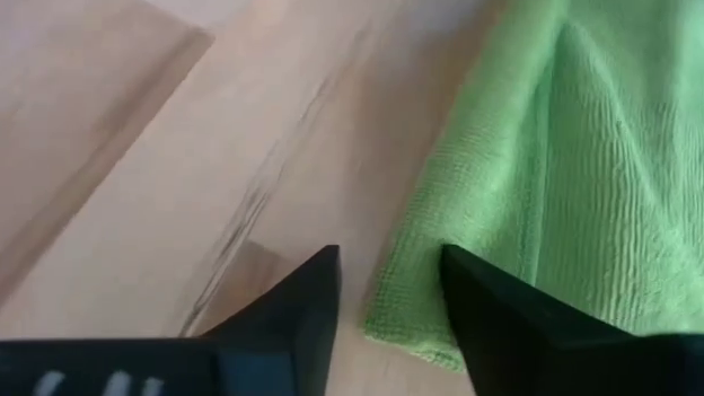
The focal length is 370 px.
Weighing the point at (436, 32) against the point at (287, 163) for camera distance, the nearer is the point at (287, 163).
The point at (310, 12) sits 12.4 cm from the camera.
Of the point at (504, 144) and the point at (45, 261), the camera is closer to the point at (45, 261).
